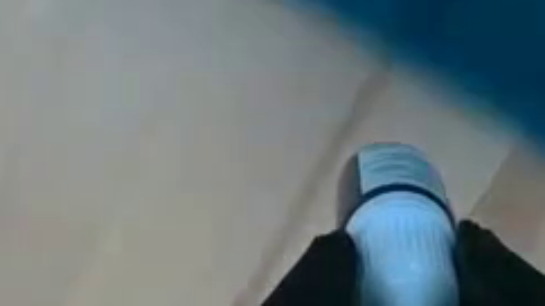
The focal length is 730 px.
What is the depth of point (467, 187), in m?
0.21
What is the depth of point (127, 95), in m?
0.21
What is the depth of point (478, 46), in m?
0.21
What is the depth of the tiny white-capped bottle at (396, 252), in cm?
10.1
